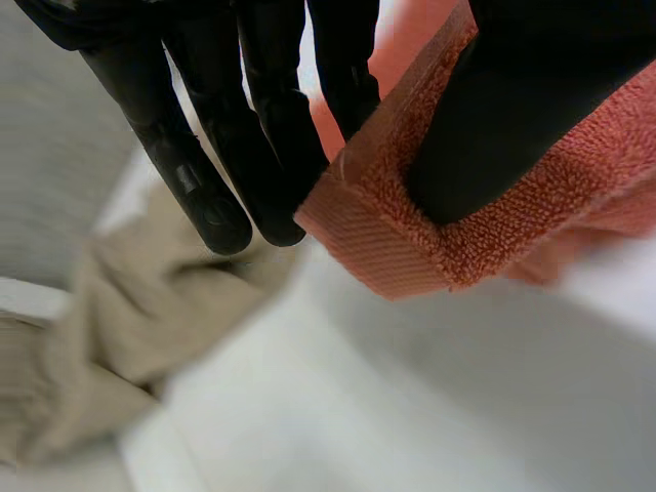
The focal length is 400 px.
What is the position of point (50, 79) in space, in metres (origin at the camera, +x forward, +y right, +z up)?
(0.533, -0.372, 0.228)

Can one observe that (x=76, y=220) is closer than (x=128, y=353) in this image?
No

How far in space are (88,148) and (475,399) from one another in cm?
63.0

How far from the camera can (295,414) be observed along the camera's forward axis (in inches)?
11.03

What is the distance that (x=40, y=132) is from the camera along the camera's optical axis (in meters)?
0.556

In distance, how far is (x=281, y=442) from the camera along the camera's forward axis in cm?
28.1

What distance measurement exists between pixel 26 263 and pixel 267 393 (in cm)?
55.2

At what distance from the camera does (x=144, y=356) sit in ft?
1.173

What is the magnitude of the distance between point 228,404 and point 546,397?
0.231 m

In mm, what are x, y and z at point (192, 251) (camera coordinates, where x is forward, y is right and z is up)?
(307, -104, -2)

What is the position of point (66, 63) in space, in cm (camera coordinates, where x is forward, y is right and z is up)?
(53.4, -35.2, 25.0)

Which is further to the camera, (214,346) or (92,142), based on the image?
(92,142)

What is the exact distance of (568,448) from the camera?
0.607ft

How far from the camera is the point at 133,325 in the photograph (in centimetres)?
36.8

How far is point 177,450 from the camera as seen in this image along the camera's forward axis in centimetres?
33.4

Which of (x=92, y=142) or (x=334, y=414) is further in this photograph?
(x=92, y=142)

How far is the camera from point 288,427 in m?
0.281

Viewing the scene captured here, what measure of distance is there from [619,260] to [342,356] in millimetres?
167

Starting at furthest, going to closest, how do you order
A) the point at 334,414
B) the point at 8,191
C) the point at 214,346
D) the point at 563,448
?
the point at 8,191 → the point at 214,346 → the point at 334,414 → the point at 563,448

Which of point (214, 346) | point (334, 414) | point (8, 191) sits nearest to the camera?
point (334, 414)

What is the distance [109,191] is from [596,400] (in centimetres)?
68.6

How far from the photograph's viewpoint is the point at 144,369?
1.159 ft

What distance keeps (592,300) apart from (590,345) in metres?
0.022
